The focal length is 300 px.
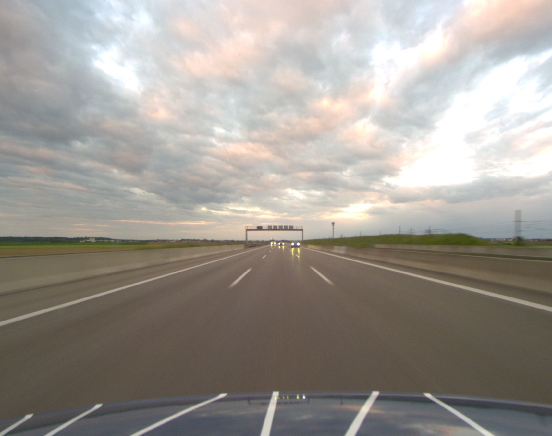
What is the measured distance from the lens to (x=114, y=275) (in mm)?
15791

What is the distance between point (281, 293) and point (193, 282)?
15.8 ft

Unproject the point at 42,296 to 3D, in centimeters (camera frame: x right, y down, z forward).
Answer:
(-776, 264, 962)

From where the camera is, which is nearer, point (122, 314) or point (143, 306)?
point (122, 314)

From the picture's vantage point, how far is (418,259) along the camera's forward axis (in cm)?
1421

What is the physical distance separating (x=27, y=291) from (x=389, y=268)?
15.5m

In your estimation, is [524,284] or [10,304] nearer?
[524,284]

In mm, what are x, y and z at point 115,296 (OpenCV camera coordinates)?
(-5235, 2557, 9435)

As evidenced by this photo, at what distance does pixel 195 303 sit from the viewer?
26.2 ft

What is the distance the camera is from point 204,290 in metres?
10.2

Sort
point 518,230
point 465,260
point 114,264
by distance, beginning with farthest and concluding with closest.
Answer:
point 518,230 → point 114,264 → point 465,260

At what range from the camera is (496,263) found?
9.07 meters

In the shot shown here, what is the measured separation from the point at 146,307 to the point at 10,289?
5.99 m

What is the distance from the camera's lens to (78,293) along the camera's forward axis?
10158mm

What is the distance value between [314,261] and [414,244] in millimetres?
39734

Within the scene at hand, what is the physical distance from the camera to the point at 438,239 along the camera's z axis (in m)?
55.6

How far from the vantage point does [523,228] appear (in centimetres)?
6257

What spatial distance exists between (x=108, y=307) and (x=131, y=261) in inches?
441

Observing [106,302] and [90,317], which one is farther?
[106,302]

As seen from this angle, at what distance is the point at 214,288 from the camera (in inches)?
413

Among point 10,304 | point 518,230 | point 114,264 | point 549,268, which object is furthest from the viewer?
point 518,230

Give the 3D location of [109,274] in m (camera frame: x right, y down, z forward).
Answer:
(-8.73, 3.02, 15.29)

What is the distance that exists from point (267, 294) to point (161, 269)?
12587 millimetres
